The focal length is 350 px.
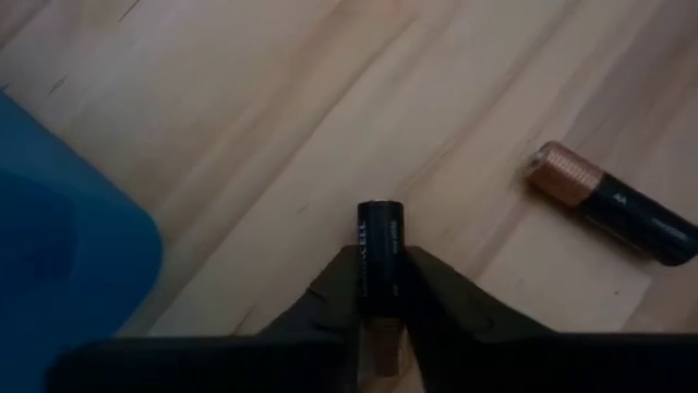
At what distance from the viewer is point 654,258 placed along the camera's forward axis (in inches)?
3.81

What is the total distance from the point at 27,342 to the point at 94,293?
0.015 metres

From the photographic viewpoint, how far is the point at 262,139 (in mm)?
110

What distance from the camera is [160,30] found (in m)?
0.119

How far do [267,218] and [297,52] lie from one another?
0.055 m

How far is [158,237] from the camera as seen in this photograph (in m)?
0.104

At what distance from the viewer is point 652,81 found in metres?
0.110

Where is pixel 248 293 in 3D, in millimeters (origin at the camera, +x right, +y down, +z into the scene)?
(-30, 27, 102)

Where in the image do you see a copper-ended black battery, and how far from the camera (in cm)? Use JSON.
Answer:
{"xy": [611, 204], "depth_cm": 9.5}

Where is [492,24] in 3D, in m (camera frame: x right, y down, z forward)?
(0.046, -0.058, 0.115)

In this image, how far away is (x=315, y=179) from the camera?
0.353ft

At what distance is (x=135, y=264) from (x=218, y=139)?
43 millimetres

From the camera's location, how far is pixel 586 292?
0.325 feet

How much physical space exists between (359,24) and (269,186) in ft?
0.201

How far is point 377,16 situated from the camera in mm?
117

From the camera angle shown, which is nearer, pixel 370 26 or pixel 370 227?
pixel 370 227
